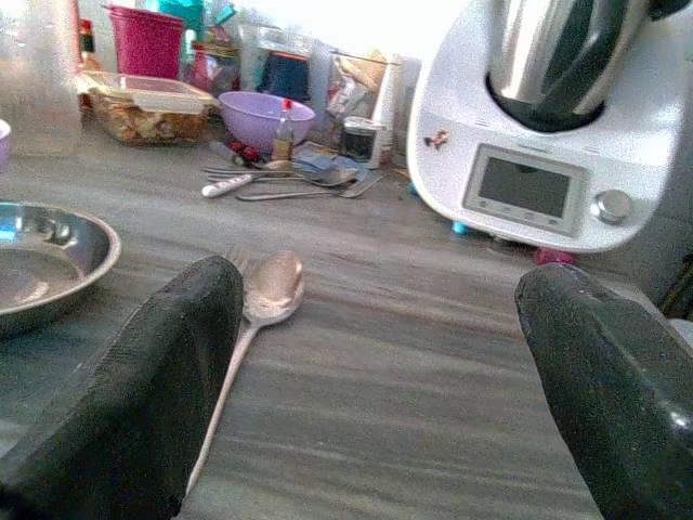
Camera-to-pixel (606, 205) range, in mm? ~451mm
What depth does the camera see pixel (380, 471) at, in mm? ~198mm
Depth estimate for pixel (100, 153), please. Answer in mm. ~502mm
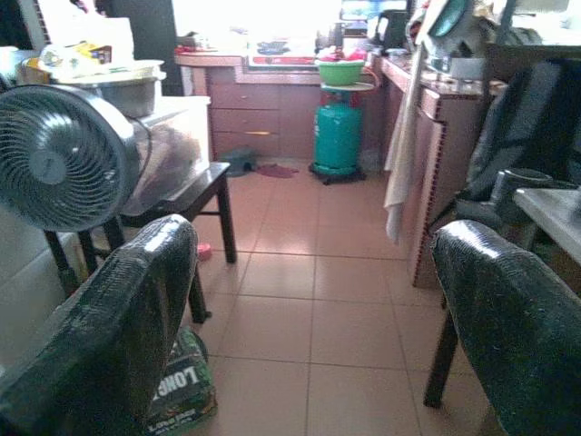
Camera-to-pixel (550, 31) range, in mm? ~1012mm
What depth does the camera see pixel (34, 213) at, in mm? ~634mm
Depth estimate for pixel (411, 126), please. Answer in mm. ~1256mm
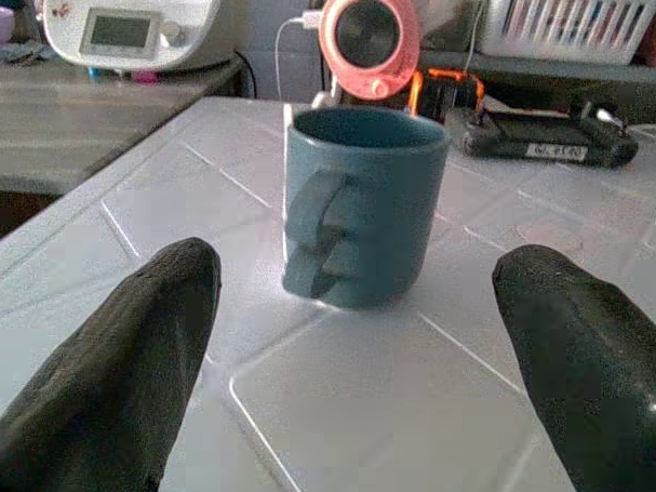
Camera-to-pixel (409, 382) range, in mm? ~193mm
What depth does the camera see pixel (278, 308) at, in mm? ~230mm
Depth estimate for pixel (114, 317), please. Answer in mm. ~66mm
